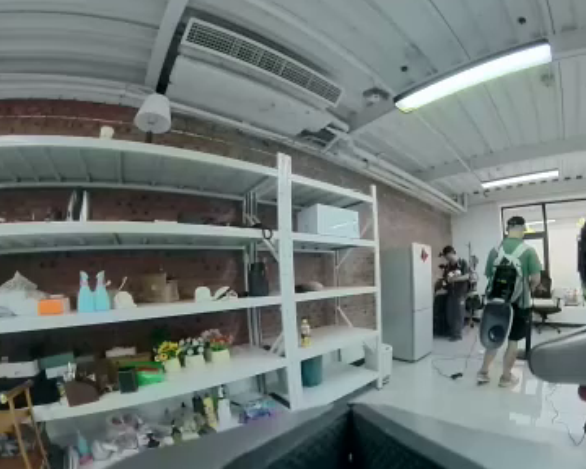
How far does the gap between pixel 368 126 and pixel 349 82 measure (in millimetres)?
458

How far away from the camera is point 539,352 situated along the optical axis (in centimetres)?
8.8

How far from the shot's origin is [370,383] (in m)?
1.99

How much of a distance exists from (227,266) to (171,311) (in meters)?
0.84

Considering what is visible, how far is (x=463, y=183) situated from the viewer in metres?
3.95

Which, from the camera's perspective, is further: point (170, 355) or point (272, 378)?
point (272, 378)

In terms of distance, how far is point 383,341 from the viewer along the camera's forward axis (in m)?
2.69

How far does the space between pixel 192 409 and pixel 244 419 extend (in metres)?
0.42

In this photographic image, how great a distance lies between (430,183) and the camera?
3665 millimetres

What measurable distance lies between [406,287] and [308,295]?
1532 mm

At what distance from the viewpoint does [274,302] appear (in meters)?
1.45

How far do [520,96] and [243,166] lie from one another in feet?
8.47

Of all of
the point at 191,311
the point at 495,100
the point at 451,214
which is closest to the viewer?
the point at 191,311

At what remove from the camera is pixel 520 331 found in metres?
1.55

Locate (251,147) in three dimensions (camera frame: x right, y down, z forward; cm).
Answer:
(-38.7, -79.5, 232.0)

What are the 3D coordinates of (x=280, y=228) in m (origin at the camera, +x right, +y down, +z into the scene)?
(-0.076, -0.036, 1.572)

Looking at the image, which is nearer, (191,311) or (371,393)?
(191,311)

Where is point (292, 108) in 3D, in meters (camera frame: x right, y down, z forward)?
(-0.034, -1.021, 1.996)

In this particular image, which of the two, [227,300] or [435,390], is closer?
[227,300]

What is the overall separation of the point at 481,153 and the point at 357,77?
229.9 cm

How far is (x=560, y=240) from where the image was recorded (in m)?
3.06

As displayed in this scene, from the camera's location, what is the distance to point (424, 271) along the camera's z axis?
2.65 m

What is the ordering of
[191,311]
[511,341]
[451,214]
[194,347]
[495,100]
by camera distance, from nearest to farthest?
[191,311]
[194,347]
[511,341]
[495,100]
[451,214]
